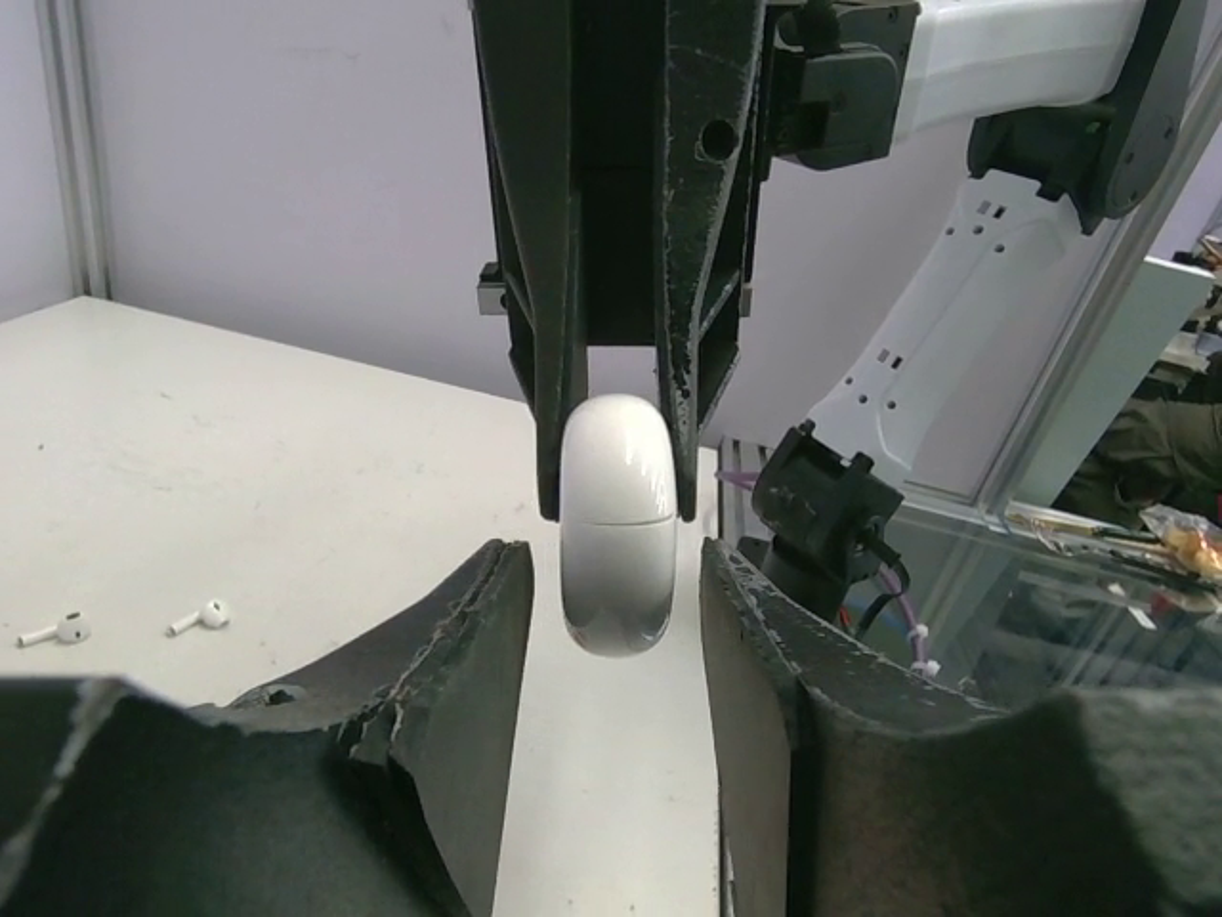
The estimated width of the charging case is 2.0 centimetres.
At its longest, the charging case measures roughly 4.6 centimetres.
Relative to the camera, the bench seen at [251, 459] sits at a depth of 59.4 centimetres.
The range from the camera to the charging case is 12.3 centimetres.
